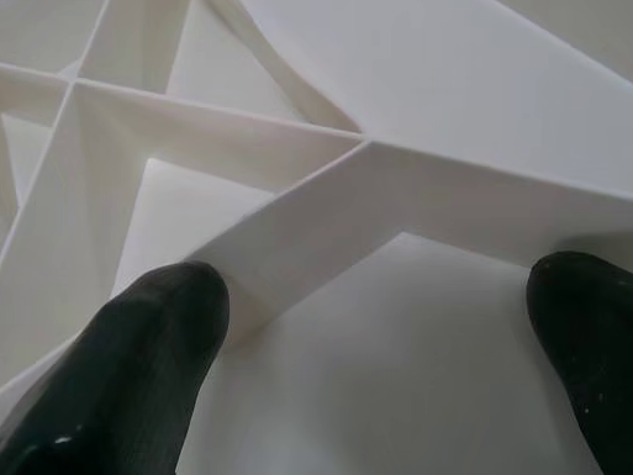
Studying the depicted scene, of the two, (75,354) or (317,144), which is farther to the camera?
(317,144)

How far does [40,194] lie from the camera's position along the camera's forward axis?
0.107 m

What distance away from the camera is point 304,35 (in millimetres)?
143

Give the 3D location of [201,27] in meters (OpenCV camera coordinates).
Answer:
(-0.035, -0.066, 0.160)

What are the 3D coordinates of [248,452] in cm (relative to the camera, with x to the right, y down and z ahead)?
(-1.3, 4.2, 9.9)

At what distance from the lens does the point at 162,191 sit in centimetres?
13.4

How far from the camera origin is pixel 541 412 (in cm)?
9.1

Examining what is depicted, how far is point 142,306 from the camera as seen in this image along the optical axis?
74 mm

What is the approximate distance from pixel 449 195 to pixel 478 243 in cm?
1.6

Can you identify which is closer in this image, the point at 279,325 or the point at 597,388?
the point at 597,388

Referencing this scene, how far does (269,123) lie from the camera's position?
101 millimetres

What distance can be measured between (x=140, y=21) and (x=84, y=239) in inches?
2.63

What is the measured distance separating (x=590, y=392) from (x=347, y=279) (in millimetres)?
53

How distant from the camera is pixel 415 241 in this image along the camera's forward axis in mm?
111

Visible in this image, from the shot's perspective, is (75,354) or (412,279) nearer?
(75,354)

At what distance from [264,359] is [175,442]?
0.035 metres

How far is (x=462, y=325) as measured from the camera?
103 mm

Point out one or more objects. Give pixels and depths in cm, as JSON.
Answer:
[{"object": "diagonal rib", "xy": [344, 214], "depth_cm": 9.9}]
